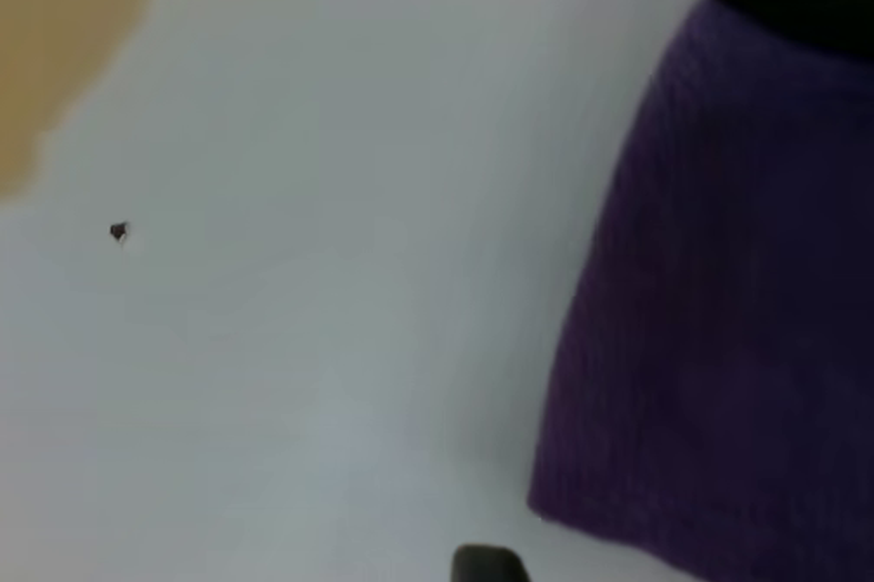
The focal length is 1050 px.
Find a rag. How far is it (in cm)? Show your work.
Position in the image: (718, 307)
Opposite edges: (701, 0), (701, 577)
Apparent size = 577 − 0 = 577 px
True size ≈ 11.0 cm
Depth = focal length × true size ÷ apparent size = 1050 × 11.0 ÷ 577 = 20.0 cm
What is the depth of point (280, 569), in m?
0.23
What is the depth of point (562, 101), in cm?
21.7
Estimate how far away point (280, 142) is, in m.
0.23
